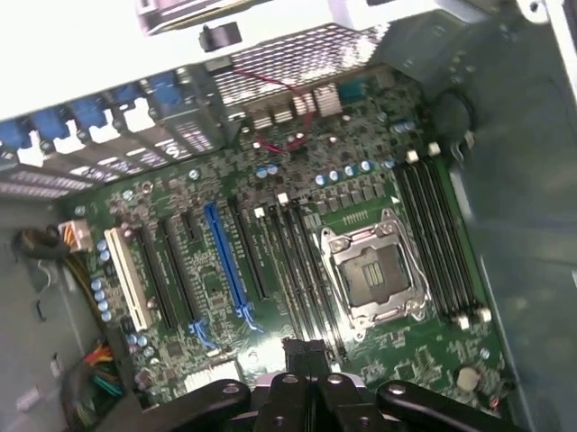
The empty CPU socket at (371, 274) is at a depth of 31.0 centimetres.
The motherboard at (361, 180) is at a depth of 31.2 centimetres.
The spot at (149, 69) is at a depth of 15.5 centimetres.
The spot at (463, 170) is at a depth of 29.9 centimetres.
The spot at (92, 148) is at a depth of 21.1 centimetres.
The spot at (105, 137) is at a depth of 20.0 centimetres.
